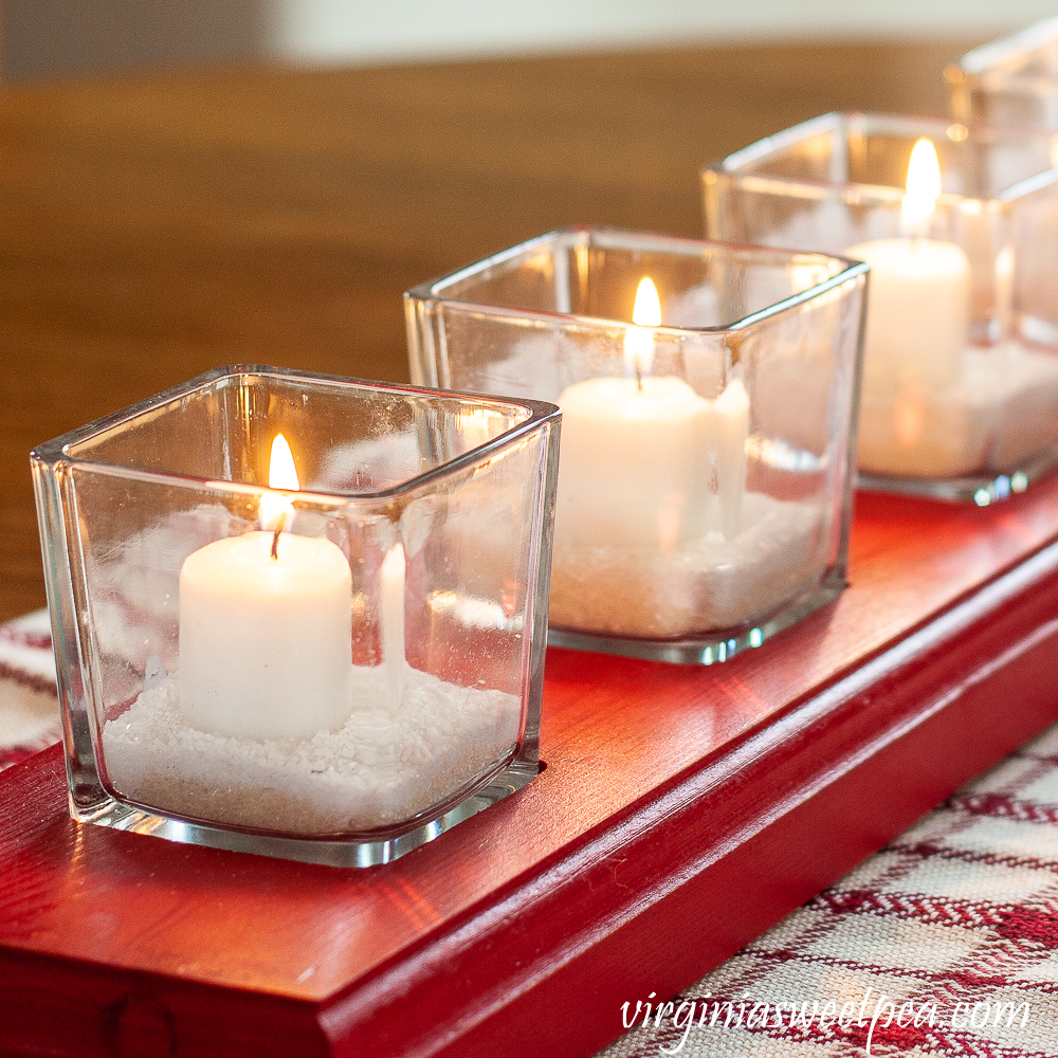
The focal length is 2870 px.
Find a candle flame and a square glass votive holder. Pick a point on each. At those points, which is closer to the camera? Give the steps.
Candle flame: pixel (638, 331), depth ≈ 68.2 cm
Square glass votive holder: pixel (297, 612), depth ≈ 58.5 cm
Depths: 58.5 < 68.2
Closer to the camera: square glass votive holder
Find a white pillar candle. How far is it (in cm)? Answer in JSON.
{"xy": [268, 626], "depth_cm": 59.0}
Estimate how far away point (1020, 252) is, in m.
0.805
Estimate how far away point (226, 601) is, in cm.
59.0
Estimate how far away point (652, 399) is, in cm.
68.5
